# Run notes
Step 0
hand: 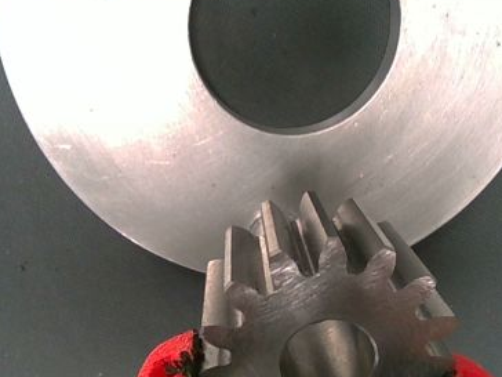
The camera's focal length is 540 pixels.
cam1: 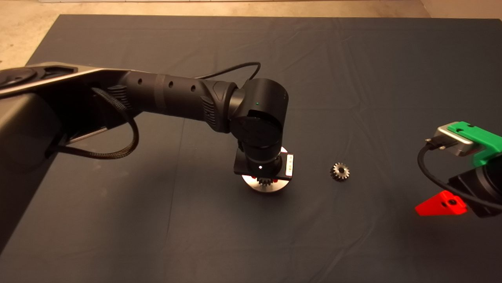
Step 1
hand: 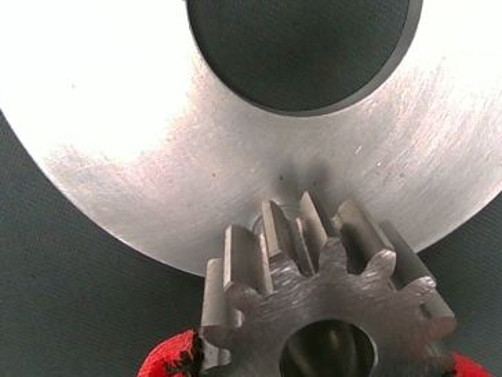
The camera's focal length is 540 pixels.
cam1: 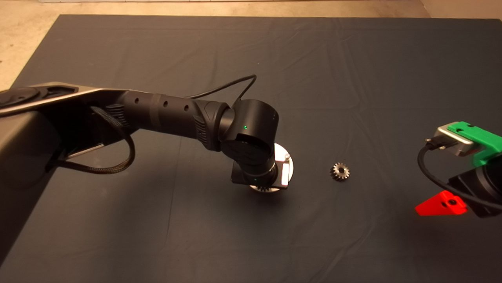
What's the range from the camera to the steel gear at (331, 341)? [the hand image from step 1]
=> 89 mm
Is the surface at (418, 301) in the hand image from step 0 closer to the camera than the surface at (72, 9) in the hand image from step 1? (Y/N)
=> Y
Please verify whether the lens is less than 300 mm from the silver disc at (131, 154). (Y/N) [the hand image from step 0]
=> Y
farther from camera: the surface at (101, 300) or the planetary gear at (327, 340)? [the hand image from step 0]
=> the surface at (101, 300)
